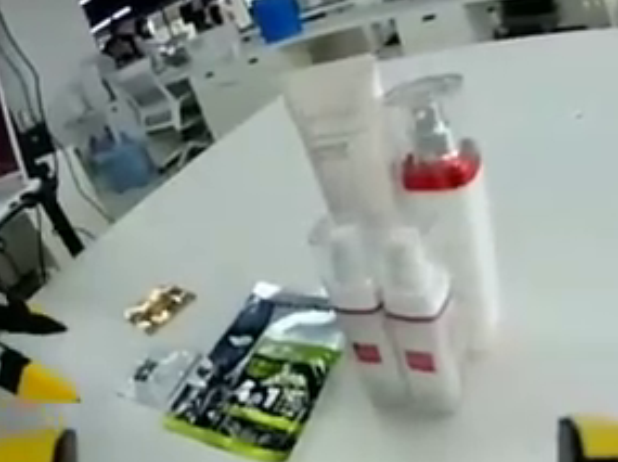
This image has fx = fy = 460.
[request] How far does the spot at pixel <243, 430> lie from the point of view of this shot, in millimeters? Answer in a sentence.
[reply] From the viewpoint of this photo, the spot at pixel <243, 430> is 273 millimeters away.
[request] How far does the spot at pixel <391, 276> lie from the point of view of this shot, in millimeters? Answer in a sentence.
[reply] From the viewpoint of this photo, the spot at pixel <391, 276> is 198 millimeters away.
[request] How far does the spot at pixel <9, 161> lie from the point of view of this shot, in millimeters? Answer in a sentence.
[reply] From the viewpoint of this photo, the spot at pixel <9, 161> is 618 millimeters away.
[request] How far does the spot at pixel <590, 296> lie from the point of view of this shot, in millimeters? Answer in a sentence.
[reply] From the viewpoint of this photo, the spot at pixel <590, 296> is 264 millimeters away.
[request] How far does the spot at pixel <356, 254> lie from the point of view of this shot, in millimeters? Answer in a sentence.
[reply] From the viewpoint of this photo, the spot at pixel <356, 254> is 207 millimeters away.
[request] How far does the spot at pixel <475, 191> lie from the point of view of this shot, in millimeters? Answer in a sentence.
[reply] From the viewpoint of this photo, the spot at pixel <475, 191> is 215 millimeters away.
